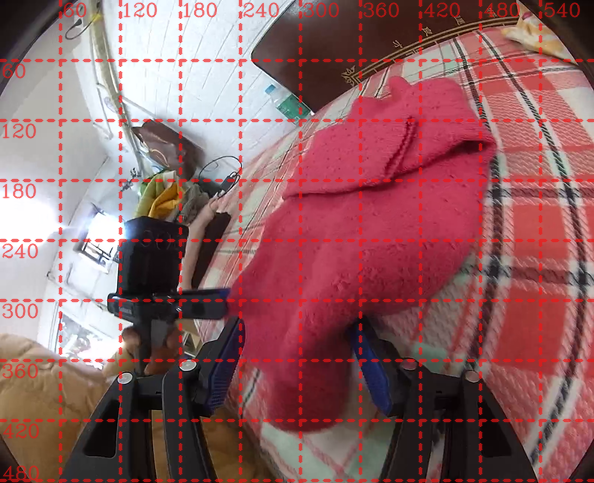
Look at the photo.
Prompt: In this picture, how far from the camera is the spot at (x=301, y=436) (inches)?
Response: 4.1

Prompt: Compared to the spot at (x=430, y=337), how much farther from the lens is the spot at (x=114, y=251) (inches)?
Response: 67.5

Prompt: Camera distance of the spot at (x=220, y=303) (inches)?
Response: 6.5

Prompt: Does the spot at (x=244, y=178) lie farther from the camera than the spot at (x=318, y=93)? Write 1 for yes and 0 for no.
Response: 1

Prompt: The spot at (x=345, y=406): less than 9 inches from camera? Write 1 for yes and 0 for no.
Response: 1

